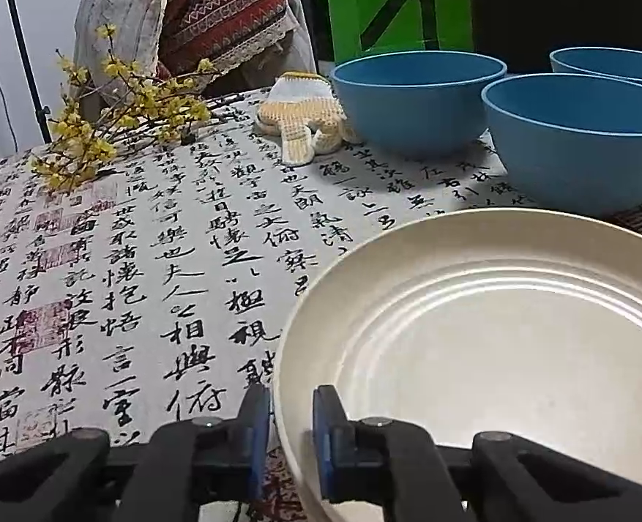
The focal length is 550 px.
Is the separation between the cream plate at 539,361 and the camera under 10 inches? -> Yes.
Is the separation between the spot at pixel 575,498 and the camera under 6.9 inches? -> Yes.
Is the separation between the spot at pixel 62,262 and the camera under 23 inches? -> Yes.
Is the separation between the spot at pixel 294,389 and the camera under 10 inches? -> Yes.
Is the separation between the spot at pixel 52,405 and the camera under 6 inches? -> No.
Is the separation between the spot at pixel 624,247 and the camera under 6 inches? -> No.
